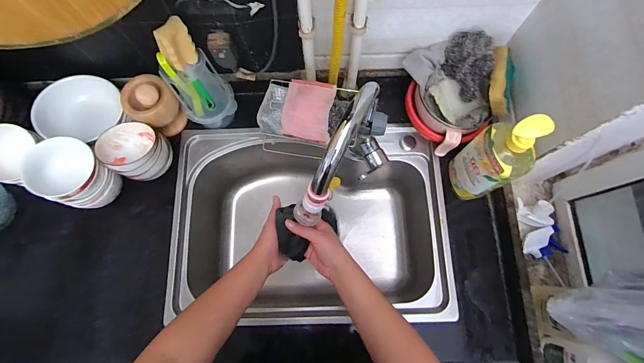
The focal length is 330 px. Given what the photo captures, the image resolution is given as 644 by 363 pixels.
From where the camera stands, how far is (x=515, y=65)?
0.622 meters

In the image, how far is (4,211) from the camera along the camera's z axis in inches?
26.55

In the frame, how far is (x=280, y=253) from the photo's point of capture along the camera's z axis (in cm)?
55.1

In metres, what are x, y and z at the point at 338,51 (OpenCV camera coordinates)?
(0.028, -0.223, 0.562)

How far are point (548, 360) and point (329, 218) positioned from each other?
48.0 centimetres

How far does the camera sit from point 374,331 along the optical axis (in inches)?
17.75

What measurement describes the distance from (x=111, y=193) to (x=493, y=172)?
733 millimetres

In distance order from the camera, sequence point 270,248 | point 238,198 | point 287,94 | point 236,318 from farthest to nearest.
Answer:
point 238,198 > point 287,94 > point 270,248 > point 236,318

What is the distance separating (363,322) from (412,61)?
491 mm

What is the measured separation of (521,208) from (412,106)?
0.309 meters

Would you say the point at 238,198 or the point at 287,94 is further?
the point at 238,198

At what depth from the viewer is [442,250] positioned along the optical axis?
0.668m

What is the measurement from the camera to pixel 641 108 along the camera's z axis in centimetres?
39.3

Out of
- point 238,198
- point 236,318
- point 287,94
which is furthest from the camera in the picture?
point 238,198

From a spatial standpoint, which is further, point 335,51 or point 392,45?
point 392,45

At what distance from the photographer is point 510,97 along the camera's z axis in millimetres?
639

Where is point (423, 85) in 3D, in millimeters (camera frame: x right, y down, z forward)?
(201, -191, 647)

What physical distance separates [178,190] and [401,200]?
21.57 inches

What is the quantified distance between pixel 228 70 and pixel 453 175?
519mm

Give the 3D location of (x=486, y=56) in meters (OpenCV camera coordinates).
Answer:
(0.294, -0.223, 0.582)

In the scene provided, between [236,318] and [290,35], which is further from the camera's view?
[290,35]

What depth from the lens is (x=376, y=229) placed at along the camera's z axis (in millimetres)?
874

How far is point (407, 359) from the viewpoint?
417 mm
